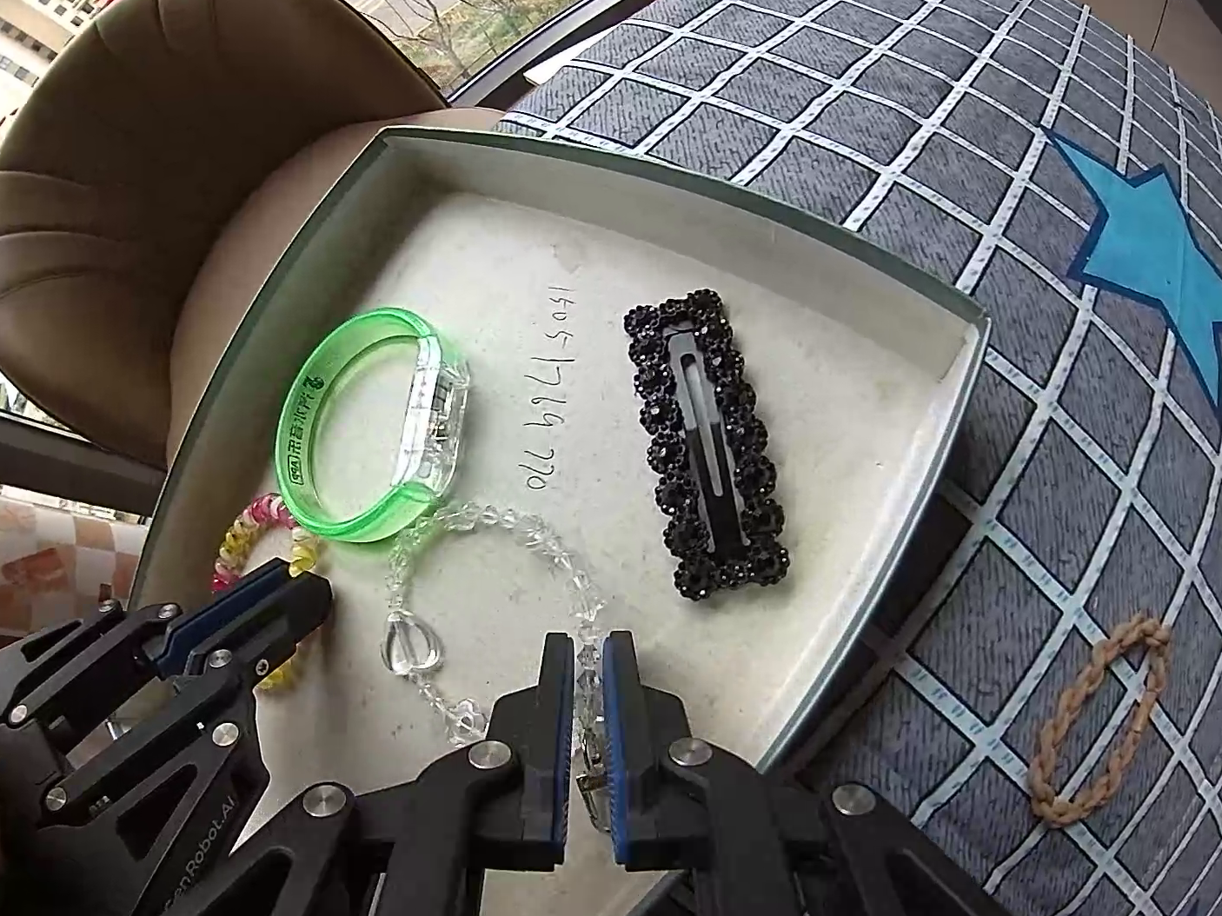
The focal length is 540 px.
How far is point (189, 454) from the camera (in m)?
0.164
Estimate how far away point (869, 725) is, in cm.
11.3
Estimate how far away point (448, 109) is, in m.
0.391
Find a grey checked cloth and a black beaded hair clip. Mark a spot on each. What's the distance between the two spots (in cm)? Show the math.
Grey checked cloth: at (893, 109), depth ≈ 13.2 cm
Black beaded hair clip: at (725, 524), depth ≈ 12.3 cm
Offset across the image ≈ 17.7 cm
Depth offset = 13.2 - 12.3 = 0.9 cm
Straight-line distance = sqrt(offset across the image^2 + depth offset^2) = sqrt(17.7^2 + 0.9^2) = 17.7 cm
